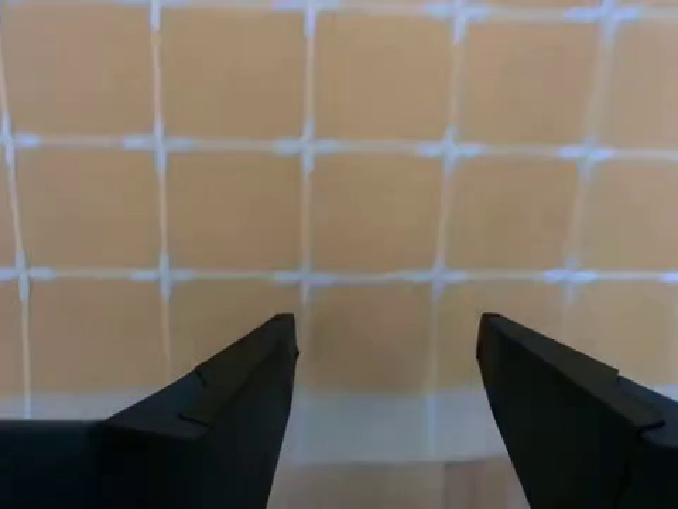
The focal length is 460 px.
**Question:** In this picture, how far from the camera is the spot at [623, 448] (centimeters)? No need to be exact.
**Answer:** 6 cm

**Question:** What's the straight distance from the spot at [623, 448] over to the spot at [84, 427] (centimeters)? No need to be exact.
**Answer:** 6 cm

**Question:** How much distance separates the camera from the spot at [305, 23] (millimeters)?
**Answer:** 103 mm

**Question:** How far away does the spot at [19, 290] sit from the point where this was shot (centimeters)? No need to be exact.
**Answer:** 11 cm

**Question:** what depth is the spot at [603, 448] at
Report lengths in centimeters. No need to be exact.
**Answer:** 6 cm

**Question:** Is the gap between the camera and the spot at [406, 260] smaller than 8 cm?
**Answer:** no

